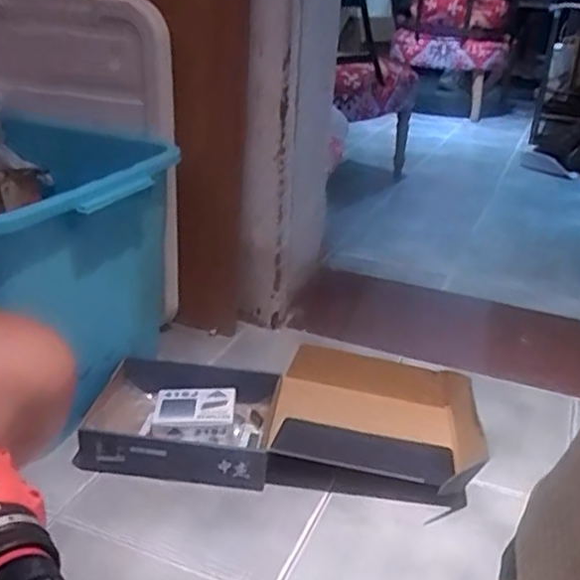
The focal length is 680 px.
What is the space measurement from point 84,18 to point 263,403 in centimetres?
68.8

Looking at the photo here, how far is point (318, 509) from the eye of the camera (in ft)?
2.939

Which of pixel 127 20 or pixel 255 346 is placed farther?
pixel 255 346

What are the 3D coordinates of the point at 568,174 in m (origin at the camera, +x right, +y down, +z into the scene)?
(0.996, -0.414, 2.454)

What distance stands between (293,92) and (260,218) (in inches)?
9.55

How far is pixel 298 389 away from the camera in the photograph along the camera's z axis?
1.043 meters

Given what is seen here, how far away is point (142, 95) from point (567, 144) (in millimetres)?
1830

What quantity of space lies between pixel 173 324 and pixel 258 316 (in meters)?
0.168

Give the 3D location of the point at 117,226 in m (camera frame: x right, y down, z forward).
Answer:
(-0.247, -0.090, 0.979)

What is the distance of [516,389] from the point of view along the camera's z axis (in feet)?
3.913

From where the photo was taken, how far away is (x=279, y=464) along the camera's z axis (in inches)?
35.75

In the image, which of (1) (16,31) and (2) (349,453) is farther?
(1) (16,31)

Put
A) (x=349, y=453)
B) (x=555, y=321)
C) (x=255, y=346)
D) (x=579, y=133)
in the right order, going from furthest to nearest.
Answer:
(x=579, y=133) → (x=555, y=321) → (x=255, y=346) → (x=349, y=453)

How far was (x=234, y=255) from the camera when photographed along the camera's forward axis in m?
1.355

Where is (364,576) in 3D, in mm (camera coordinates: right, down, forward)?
(89, 341, 809)

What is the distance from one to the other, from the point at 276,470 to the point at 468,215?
134.1 centimetres

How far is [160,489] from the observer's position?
929mm

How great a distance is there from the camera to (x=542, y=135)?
101.50 inches

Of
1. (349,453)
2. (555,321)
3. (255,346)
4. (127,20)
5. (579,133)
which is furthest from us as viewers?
(579,133)

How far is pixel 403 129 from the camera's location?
250.8cm

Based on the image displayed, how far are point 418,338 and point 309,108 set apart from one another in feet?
1.873

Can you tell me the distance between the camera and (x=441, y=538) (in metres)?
0.866
